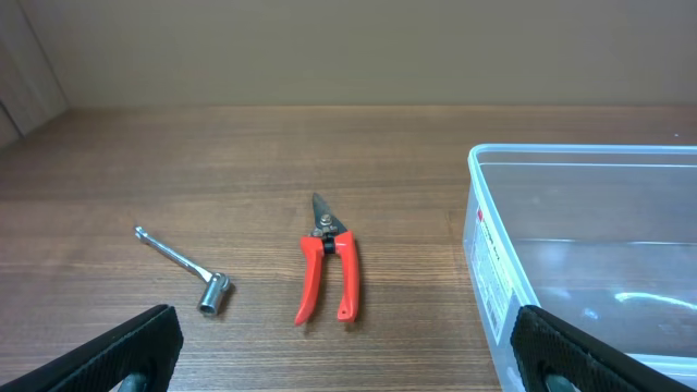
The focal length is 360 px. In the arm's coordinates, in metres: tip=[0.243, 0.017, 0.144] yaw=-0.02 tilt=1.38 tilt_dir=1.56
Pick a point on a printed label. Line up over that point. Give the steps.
Printed label: at (499, 292)
Spot straight below the gripper: below the image
Offset right in the image ~ 0.086 m
Offset up in the image ~ 0.077 m
Image right, in the arm's axes = (cos(yaw), sin(yaw)) = (cos(-0.02), sin(-0.02)) = (1.000, -0.020)
Image up, in the arm's axes = (-sin(yaw), cos(yaw)) = (0.020, 1.000)
Move = offset right * image right + offset up * image up = 0.086 * (1.000, -0.020) + 0.077 * (0.020, 1.000) = (0.088, 0.075) m
Target = tip + move = (0.243, 0.017) + (0.088, 0.075) = (0.331, 0.092) m
Length of the move = sqrt(0.088**2 + 0.075**2) = 0.116 m
Lined up to begin with (within 0.02 m)? 0.116 >= 0.02, so no
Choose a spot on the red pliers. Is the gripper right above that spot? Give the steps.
Red pliers: at (330, 240)
Spot straight below the gripper: below the image
Offset right in the image ~ -0.023 m
Offset up in the image ~ 0.190 m
Image right, in the arm's axes = (cos(yaw), sin(yaw)) = (cos(-0.02), sin(-0.02)) = (1.000, -0.020)
Image up, in the arm's axes = (-sin(yaw), cos(yaw)) = (0.020, 1.000)
Move = offset right * image right + offset up * image up = -0.023 * (1.000, -0.020) + 0.190 * (0.020, 1.000) = (-0.019, 0.190) m
Target = tip + move = (0.243, 0.017) + (-0.019, 0.190) = (0.224, 0.207) m
Length of the move = sqrt((-0.019)**2 + 0.190**2) = 0.191 m
Lined up (within 0.02 m)? 0.191 >= 0.02, so no
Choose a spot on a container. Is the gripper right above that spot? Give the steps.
Container: at (582, 218)
Spot straight below the gripper: below the image
Offset right in the image ~ 0.206 m
Offset up in the image ~ 0.187 m
Image right, in the arm's axes = (cos(yaw), sin(yaw)) = (cos(-0.02), sin(-0.02)) = (1.000, -0.020)
Image up, in the arm's axes = (-sin(yaw), cos(yaw)) = (0.020, 1.000)
Move = offset right * image right + offset up * image up = 0.206 * (1.000, -0.020) + 0.187 * (0.020, 1.000) = (0.210, 0.183) m
Target = tip + move = (0.243, 0.017) + (0.210, 0.183) = (0.453, 0.200) m
Length of the move = sqrt(0.210**2 + 0.183**2) = 0.279 m
Lined up (within 0.02 m)? 0.279 >= 0.02, so no
